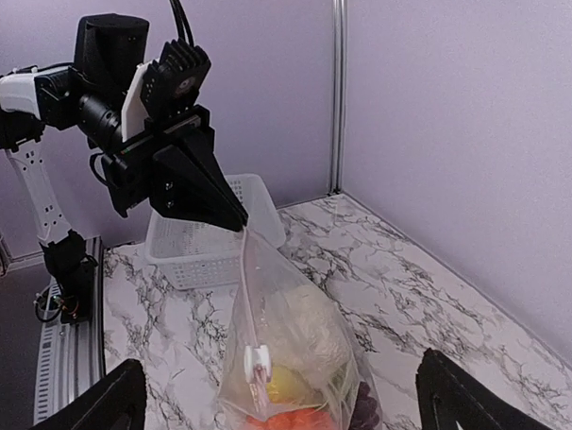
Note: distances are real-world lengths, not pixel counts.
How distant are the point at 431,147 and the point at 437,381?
68.3 cm

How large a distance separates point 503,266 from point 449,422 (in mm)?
606

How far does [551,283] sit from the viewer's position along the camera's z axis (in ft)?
1.464

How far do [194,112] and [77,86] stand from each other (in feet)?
0.423

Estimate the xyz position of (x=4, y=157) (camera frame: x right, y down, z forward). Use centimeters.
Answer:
(-68.5, -14.1, 57.5)

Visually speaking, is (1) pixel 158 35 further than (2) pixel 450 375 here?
Yes

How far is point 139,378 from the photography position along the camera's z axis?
0.281ft

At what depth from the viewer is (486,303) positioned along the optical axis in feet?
1.823

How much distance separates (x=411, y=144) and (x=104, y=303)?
76.6cm

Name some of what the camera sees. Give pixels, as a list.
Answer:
- slider (258, 361)

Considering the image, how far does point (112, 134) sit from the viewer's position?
9.57 inches

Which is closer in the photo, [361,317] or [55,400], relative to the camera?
[55,400]

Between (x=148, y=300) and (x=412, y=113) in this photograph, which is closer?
(x=148, y=300)

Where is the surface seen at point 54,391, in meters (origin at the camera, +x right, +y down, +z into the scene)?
(-0.375, 0.289, 0.381)

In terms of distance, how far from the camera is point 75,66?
238 millimetres

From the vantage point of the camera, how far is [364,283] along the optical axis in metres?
0.632

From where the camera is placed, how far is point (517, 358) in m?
0.432

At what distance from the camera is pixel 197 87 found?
0.201 m
